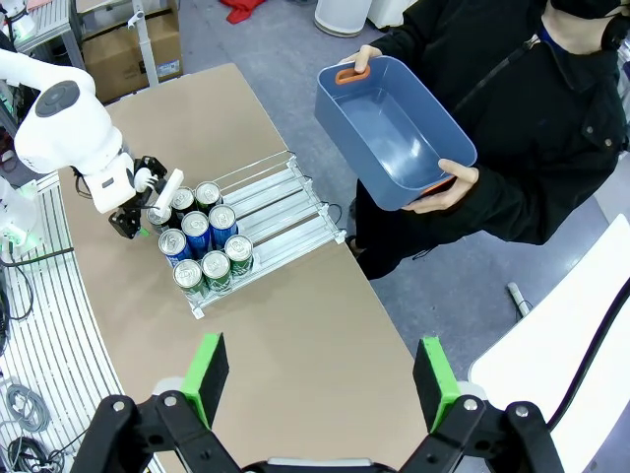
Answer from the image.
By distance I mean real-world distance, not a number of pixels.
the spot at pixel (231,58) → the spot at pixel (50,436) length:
230 cm
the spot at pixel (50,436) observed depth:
64 cm
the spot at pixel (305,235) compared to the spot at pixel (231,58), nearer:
the spot at pixel (305,235)
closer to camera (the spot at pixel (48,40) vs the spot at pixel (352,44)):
the spot at pixel (48,40)
